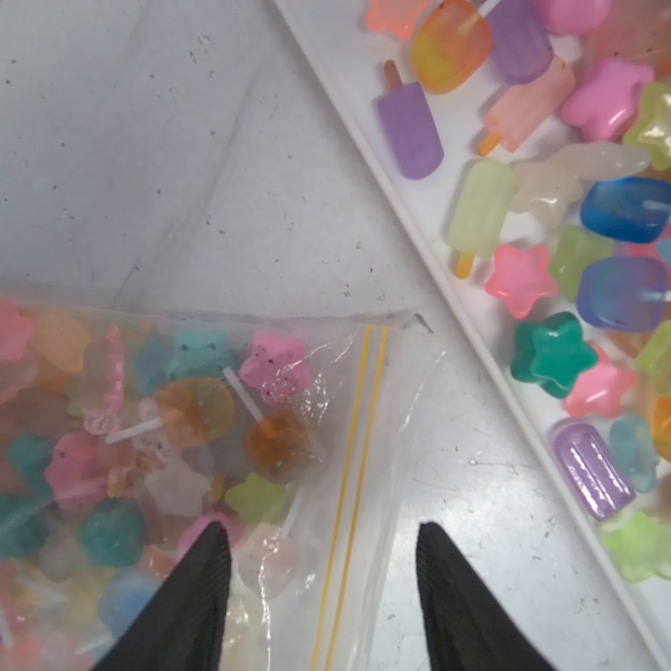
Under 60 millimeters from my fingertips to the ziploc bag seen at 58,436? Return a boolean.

False

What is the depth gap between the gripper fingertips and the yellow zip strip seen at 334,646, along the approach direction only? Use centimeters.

1.2 centimeters.

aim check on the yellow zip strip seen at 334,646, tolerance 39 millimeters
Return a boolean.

False

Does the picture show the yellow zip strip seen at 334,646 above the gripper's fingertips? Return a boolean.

False.

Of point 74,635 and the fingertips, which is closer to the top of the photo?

The fingertips.

